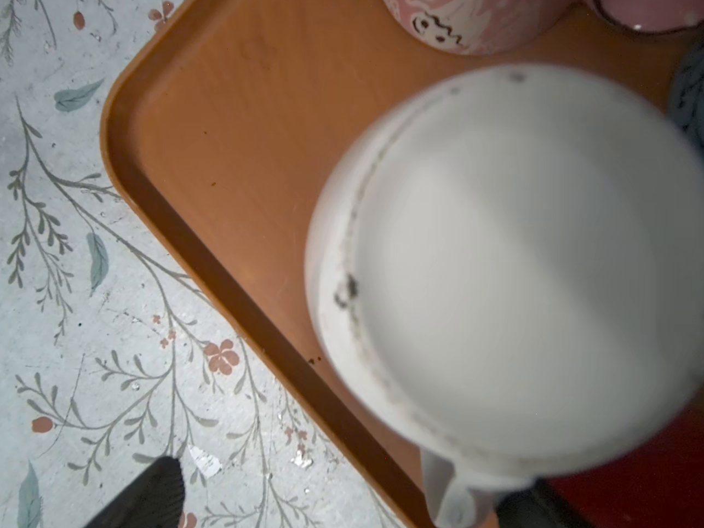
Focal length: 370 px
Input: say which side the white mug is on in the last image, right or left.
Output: right
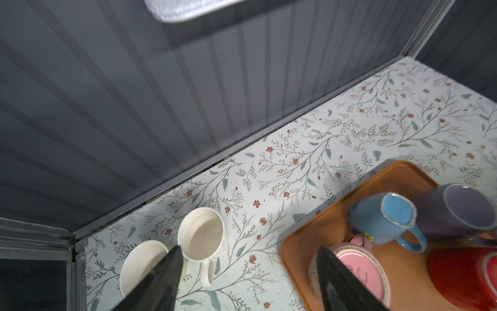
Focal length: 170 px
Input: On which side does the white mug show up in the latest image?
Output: left
